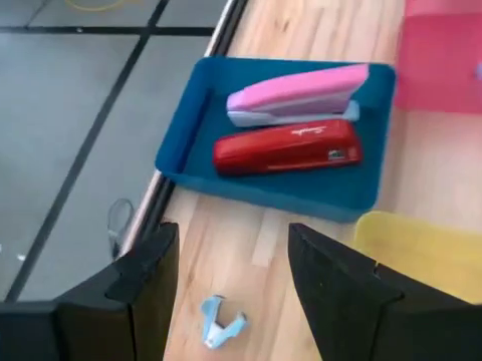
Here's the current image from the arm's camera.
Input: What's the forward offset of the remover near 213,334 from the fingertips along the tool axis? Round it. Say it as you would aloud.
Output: Eighteen centimetres.
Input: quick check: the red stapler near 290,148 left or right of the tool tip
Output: Right.
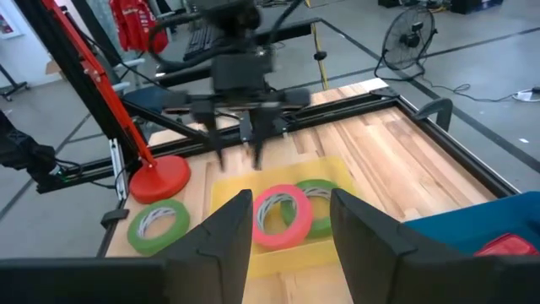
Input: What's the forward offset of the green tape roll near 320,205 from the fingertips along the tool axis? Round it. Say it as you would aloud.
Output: Thirty-six centimetres.
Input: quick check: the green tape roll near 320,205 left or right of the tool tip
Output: Right.
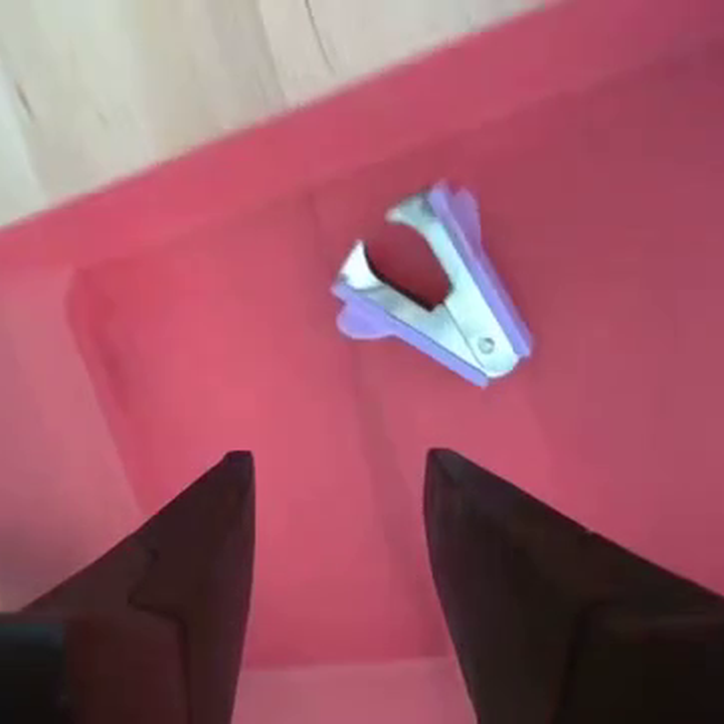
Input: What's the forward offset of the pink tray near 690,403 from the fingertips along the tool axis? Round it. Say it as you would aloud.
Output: Seven centimetres.
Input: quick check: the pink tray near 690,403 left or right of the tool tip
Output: Right.
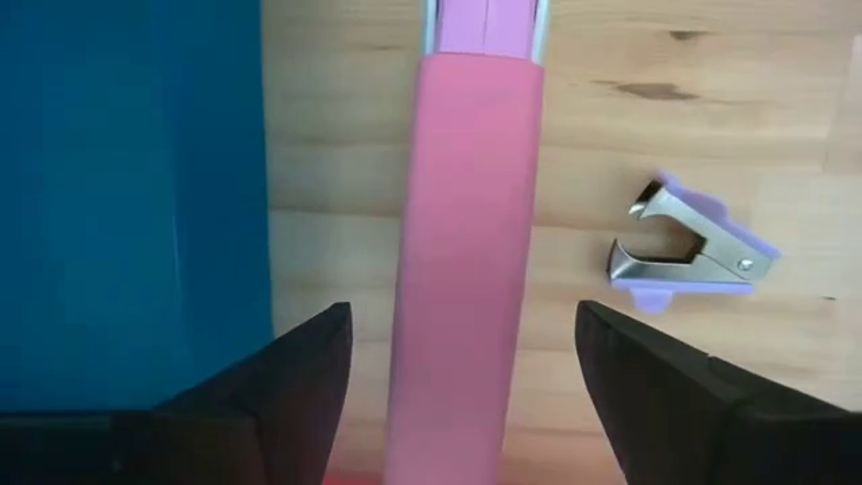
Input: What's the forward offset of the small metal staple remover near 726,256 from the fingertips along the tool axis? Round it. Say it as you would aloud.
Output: Four centimetres.
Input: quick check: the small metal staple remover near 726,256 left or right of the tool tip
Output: Right.
